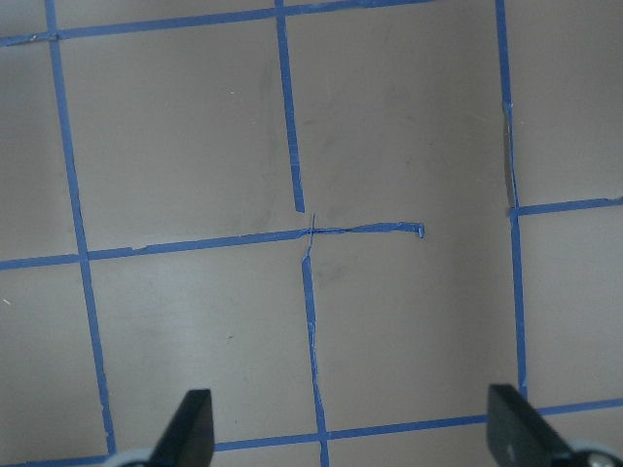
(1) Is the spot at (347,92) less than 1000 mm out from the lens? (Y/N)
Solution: Y
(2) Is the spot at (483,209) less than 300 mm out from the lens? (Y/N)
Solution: N
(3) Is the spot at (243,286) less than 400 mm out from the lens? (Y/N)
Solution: N
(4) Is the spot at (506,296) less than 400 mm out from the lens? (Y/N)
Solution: N
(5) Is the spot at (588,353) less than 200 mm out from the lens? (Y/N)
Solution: N
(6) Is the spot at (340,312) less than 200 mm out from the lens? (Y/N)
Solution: N
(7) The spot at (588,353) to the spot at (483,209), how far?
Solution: 215 mm
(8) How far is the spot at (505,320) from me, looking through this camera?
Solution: 521 mm
